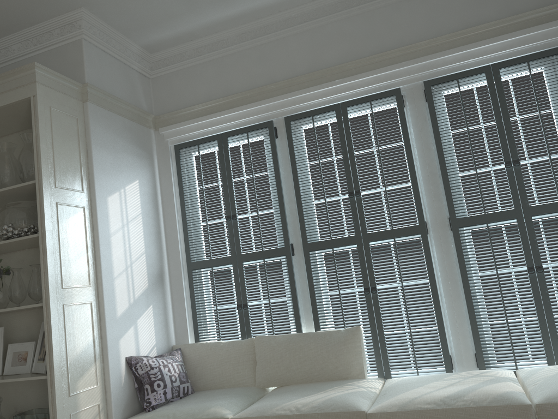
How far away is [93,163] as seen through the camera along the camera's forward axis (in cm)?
323

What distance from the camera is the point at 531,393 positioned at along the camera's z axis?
2.42 m

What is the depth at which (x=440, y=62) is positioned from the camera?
3298 mm

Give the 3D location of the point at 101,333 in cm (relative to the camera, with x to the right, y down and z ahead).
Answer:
(-112, 78, 305)

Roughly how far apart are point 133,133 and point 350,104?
1.66 metres

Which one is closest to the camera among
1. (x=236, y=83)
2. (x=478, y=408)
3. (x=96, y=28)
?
(x=478, y=408)

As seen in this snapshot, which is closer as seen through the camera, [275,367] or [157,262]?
[275,367]

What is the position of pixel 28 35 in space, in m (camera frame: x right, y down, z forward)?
(-1.80, -1.25, 3.47)

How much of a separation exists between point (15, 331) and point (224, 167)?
6.06ft

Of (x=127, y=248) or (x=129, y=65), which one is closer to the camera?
(x=127, y=248)

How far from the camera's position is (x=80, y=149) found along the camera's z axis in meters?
3.18

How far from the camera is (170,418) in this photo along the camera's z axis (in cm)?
289

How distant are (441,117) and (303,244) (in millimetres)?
1291

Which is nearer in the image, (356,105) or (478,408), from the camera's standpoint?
(478,408)

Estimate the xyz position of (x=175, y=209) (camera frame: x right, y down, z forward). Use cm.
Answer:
(-84, 0, 389)

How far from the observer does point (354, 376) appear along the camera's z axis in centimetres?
313

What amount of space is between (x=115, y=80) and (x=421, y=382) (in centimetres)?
297

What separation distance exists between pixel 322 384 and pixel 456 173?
1.62 m

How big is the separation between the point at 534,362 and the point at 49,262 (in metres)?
2.98

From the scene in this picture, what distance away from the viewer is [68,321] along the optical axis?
282 cm

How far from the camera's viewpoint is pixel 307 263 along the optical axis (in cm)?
345

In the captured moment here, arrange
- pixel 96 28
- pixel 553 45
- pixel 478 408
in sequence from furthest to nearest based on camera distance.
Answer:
1. pixel 96 28
2. pixel 553 45
3. pixel 478 408

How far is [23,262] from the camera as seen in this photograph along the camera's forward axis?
3313 mm
